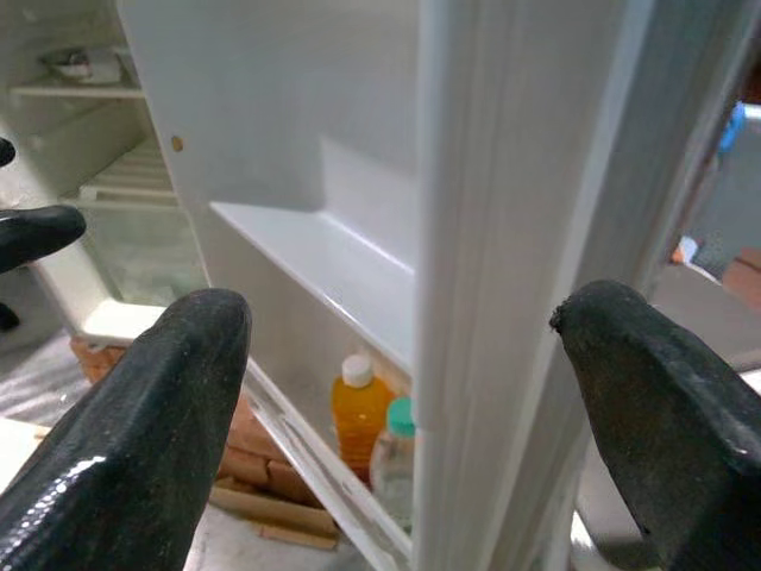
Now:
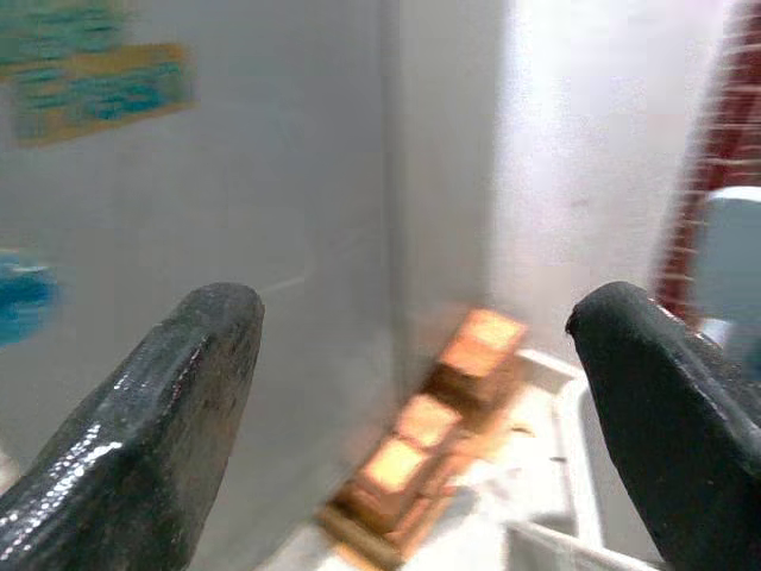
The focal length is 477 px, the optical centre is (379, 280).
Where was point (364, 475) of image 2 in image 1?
hidden
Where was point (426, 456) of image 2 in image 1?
hidden
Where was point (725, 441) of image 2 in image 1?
on the gripper
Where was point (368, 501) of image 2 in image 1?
hidden
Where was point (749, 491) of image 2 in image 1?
on the gripper
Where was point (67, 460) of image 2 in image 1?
on the gripper
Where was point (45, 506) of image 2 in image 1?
on the gripper
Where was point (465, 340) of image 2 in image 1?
hidden
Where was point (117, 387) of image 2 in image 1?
on the gripper
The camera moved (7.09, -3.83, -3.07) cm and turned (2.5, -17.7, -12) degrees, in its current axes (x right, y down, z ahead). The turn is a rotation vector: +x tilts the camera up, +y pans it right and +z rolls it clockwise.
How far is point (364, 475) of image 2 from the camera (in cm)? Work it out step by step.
Match in image 1: hidden, so can't triangulate
Estimated depth: about 79.6 cm
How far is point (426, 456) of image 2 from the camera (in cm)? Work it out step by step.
Match in image 1: hidden, so can't triangulate
Estimated depth: about 80.1 cm
